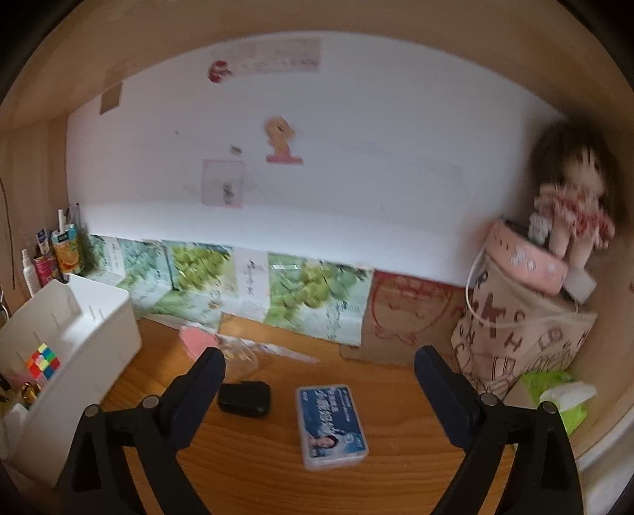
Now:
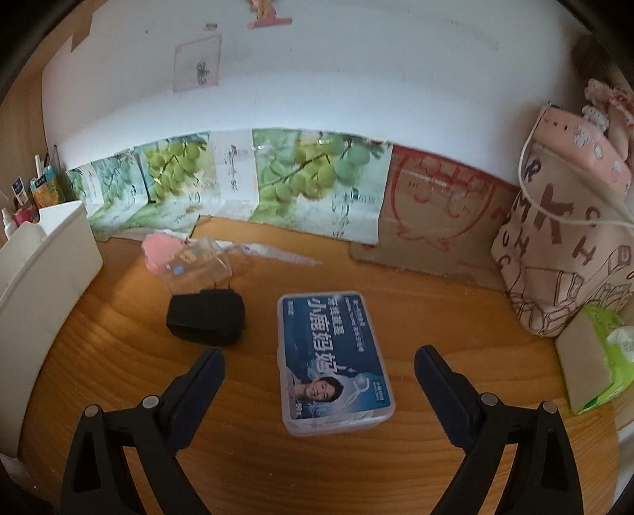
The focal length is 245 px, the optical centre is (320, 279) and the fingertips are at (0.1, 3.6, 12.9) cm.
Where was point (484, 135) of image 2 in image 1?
[445, 254]
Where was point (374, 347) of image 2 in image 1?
[356, 419]
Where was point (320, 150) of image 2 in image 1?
[320, 273]
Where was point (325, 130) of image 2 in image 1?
[324, 260]
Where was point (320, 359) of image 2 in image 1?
[325, 425]
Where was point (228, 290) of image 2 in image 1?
[260, 382]
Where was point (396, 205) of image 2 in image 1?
[375, 312]
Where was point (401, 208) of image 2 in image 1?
[379, 314]
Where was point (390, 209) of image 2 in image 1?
[370, 315]
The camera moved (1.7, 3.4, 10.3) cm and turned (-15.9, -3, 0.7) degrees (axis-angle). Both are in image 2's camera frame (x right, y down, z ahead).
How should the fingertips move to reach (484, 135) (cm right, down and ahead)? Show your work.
Match in image 1: (445, 254)
Lens distortion: too large to triangulate
Depth by eye: about 18.7 cm
Right of the camera: about 17.9 cm
Down from the camera: about -15.6 cm
Offset = (right, down, depth) - fingertips = (17.9, -15.6, 18.7) - (0.1, 3.6, 12.9) = (17.8, -19.2, 5.8) cm
Between the fingers? no
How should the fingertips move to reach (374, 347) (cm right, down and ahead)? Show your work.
Match in image 1: (356, 419)
Lens distortion: too large to triangulate
Depth by eye: about 13.6 cm
Right of the camera: about 3.1 cm
Down from the camera: about 4.0 cm
Offset = (right, down, depth) - fingertips = (3.1, 4.0, 13.6) - (0.1, 3.6, 12.9) = (3.0, 0.4, 0.7) cm
Between the fingers? maybe
